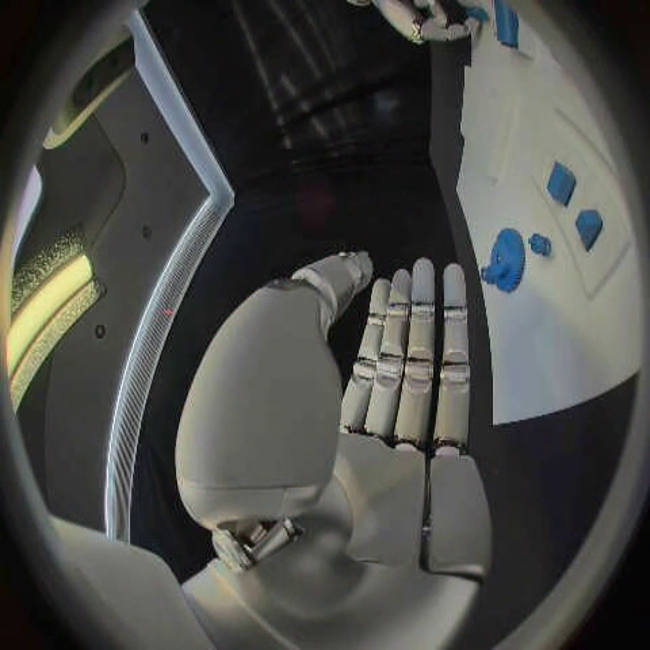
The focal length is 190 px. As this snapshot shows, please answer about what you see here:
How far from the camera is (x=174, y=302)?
4.090 feet

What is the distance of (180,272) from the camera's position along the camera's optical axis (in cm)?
126.2

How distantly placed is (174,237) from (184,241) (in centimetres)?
10.7

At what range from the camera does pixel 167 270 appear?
1158 mm

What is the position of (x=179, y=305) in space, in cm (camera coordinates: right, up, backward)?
(-127.8, 13.4, -128.7)

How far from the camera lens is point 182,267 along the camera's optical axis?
1.263 meters

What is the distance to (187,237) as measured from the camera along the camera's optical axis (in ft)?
4.094

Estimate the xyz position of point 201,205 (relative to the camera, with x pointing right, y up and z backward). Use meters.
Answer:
(-1.132, 0.868, -1.291)

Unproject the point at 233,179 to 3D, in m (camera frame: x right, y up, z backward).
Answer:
(-0.921, 1.161, -1.465)

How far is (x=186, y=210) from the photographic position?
119.3 centimetres

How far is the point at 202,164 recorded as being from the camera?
3.759 ft

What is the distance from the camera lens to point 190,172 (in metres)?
1.096

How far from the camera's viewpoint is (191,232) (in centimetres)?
126.7
